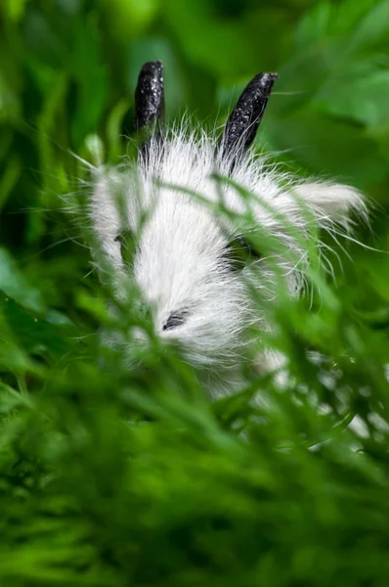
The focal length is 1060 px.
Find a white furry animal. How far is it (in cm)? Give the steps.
Location: (205, 238)
Endpoints: (158, 62), (235, 387)
Apparent size = sqrt((235 - 158)^2 + (387 - 62)^2) = 334 px
Physical size ≈ 6.0 cm
Depth = focal length * physical size / apparent size = 1060 * 6.0 / 334 = 19.0 cm
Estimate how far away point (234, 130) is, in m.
0.202
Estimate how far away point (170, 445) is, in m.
0.133
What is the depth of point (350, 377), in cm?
14.1
